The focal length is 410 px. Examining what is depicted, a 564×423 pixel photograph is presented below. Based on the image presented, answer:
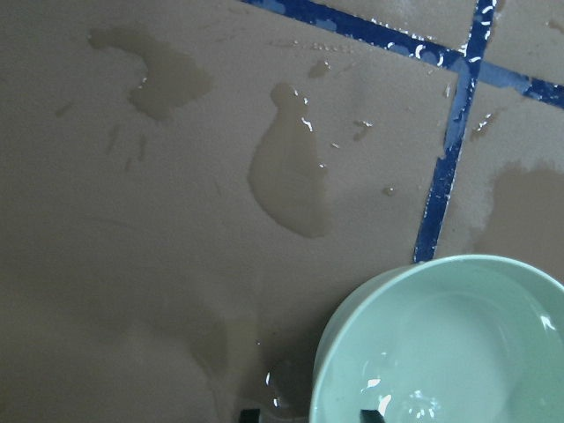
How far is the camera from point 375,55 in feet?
0.61

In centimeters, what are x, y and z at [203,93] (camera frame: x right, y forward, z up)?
(-3.4, 17.7, 5.2)

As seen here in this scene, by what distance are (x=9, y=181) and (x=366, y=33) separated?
16.6 cm

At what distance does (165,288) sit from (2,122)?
9.4cm

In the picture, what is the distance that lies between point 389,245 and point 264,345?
0.07 meters

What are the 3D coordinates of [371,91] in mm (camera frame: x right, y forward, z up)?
(41, 187, 56)

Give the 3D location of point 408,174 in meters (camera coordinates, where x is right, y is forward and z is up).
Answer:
(0.059, 0.191, 0.018)

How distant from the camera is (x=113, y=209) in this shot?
6.80 inches

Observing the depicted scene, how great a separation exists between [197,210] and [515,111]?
6.21 inches

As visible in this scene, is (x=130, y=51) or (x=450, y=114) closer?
(x=130, y=51)

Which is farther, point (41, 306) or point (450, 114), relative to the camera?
point (450, 114)

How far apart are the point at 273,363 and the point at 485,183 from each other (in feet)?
0.43

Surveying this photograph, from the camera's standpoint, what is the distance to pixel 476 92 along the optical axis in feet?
0.64

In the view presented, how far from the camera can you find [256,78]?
18.0 cm

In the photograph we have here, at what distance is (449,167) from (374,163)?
3.7 cm

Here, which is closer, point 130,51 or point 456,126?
point 130,51

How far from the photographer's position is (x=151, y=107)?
0.17 metres

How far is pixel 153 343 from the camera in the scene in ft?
0.58

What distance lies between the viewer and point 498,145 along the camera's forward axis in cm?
19.7

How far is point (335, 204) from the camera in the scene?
0.19 m

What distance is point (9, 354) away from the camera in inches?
6.62
